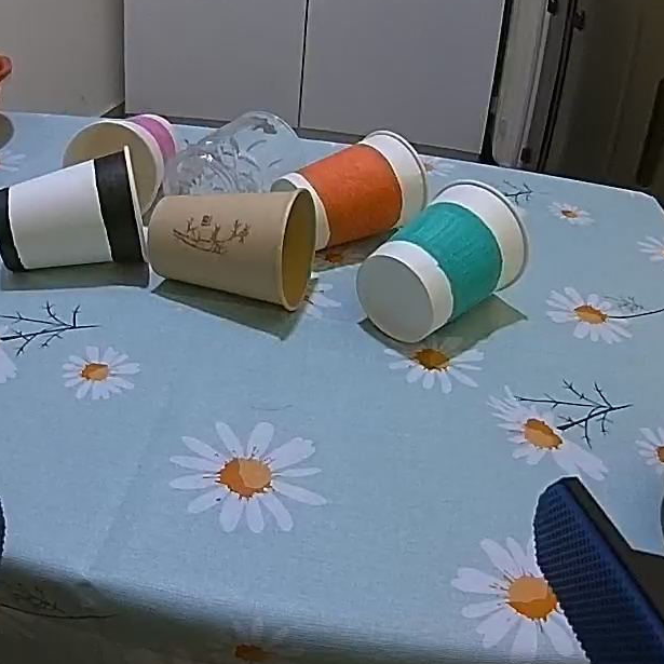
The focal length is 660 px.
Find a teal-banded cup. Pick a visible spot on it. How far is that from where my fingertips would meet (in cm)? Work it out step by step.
Where the fingertips would meet: at (269, 489), depth ≈ 12.9 cm
Teal-banded cup: at (466, 248), depth ≈ 35.5 cm
Forward = object depth − fingertip depth = 35.5 − 12.9 = 22.6 cm
Right of the fingertips ≈ 11.1 cm
Down from the fingertips ≈ -6.9 cm
Distance = √(forward² + right² + down²) = √(22.6² + 11.1² + (-6.9)²) = 26.1 cm
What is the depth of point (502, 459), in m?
0.30
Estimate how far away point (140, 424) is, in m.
0.31
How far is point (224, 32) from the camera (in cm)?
166.3
